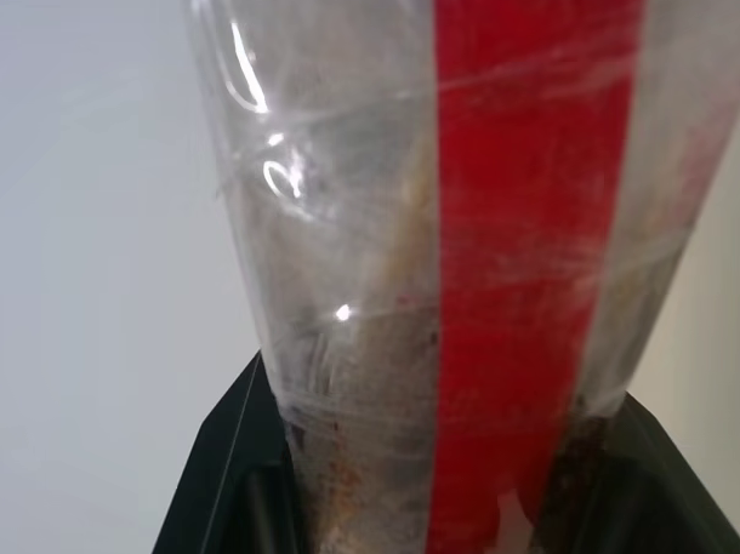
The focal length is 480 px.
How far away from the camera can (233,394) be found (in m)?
0.078

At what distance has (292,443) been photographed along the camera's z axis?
2.57 inches

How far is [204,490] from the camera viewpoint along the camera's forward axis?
0.061 m

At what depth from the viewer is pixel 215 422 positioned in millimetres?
76

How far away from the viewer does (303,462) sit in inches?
2.52

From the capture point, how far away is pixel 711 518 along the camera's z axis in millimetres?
65

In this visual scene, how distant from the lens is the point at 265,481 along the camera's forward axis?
0.201 feet

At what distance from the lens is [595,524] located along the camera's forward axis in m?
0.069

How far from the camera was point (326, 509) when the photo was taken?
0.065m
